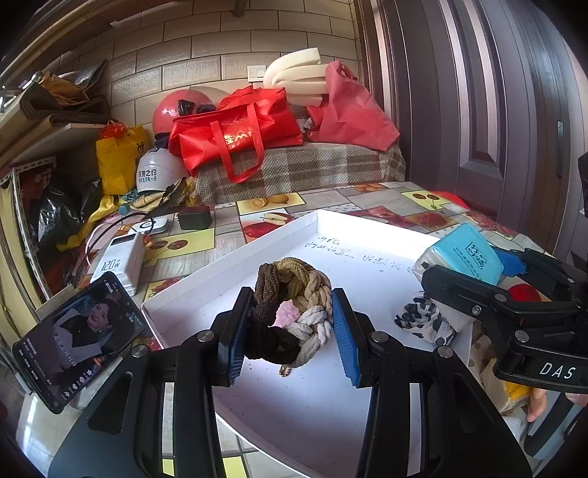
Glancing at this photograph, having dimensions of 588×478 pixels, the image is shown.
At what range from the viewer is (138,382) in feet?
0.16

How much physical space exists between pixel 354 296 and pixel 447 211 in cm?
40.2

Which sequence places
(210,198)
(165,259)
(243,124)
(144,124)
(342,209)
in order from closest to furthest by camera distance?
(165,259)
(342,209)
(243,124)
(210,198)
(144,124)

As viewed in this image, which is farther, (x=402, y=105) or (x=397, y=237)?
(x=402, y=105)

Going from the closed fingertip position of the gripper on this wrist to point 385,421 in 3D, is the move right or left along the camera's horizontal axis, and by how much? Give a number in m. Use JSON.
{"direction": "right", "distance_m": 0.025}

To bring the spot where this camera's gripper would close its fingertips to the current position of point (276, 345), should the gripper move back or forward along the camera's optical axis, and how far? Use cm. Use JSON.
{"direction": "back", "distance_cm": 3.5}

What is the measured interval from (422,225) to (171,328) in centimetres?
44.7

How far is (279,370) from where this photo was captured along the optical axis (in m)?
0.16

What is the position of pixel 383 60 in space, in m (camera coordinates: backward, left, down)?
(-0.664, -0.388, -0.751)

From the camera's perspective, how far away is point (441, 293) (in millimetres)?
97

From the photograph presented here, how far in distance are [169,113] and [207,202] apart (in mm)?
362

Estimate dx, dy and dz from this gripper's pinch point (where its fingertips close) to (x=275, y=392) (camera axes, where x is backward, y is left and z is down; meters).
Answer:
(-0.011, 0.011, 0.079)

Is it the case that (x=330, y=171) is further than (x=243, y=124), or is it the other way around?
(x=330, y=171)

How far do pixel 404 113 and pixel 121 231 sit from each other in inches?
39.92

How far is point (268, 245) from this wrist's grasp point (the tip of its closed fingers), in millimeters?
174

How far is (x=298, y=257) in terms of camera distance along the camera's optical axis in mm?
317

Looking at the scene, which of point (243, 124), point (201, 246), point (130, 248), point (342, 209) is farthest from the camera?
point (243, 124)

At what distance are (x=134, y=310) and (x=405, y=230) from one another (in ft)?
1.16

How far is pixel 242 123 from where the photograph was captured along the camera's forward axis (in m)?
0.59

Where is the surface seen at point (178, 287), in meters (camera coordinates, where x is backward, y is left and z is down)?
(-0.205, 0.113, 0.048)

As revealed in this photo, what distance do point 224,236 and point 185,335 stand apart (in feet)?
0.75

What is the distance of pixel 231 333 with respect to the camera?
0.251 ft

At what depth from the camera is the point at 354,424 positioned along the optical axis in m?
0.11

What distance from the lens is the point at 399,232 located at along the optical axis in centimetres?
30.0

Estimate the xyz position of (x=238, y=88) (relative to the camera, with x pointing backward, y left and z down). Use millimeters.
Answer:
(-815, 230, -668)

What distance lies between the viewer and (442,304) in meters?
0.11
